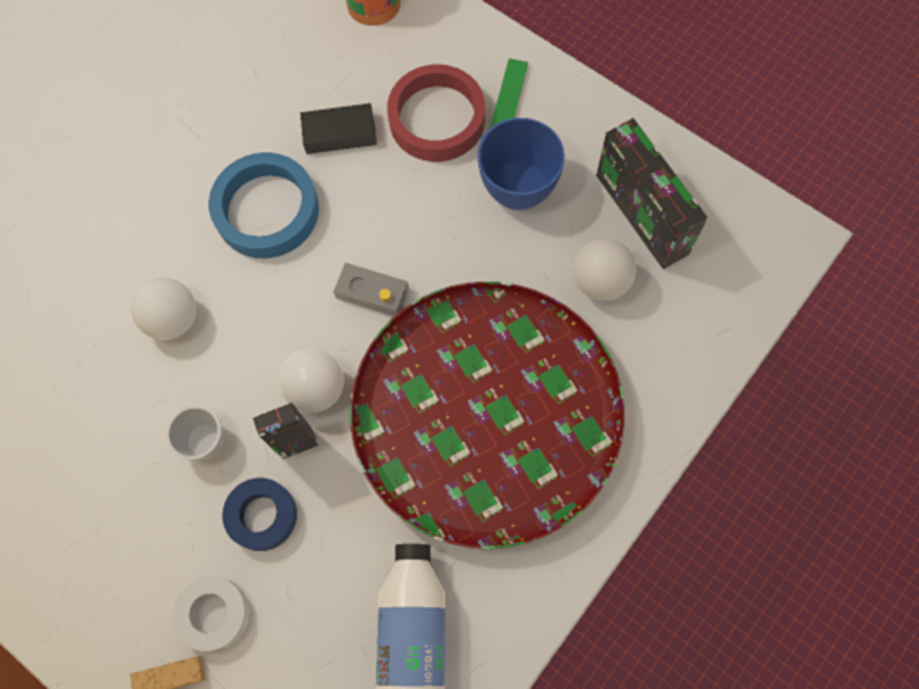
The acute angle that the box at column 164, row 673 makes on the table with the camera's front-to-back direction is 80°.
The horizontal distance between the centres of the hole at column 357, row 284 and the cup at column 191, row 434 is 19.6 centimetres.
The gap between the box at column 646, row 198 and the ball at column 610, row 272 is 2.8 centimetres.
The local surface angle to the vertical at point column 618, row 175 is 0°.
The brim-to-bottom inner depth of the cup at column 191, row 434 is 3.4 centimetres.
